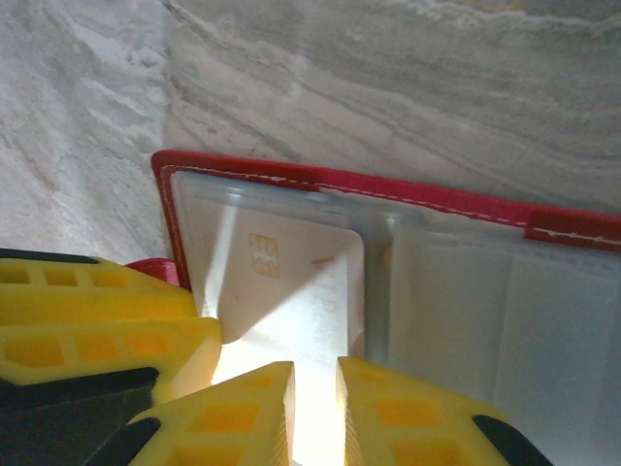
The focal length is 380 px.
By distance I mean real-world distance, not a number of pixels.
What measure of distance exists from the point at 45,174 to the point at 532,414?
0.200m

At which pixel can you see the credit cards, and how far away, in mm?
[291, 291], 94 mm

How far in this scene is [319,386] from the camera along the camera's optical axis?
0.335 ft

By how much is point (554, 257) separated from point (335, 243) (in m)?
0.040

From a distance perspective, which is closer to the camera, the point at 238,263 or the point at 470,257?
the point at 470,257

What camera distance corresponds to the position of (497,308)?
67 mm

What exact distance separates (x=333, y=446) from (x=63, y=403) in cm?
7.2

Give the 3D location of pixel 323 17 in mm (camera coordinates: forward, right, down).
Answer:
(72, 2, -41)

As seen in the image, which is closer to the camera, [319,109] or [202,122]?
[319,109]

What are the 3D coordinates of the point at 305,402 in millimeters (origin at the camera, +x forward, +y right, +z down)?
(109, -2, 49)

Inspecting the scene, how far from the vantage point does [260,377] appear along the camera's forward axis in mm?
80

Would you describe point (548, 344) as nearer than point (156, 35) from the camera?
Yes

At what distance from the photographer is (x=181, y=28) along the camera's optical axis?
9.2cm

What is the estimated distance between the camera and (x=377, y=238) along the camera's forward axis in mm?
77

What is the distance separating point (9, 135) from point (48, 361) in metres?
0.146

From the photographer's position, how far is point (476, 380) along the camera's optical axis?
0.244ft

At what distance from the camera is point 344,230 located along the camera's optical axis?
79mm

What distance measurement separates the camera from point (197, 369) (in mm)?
103
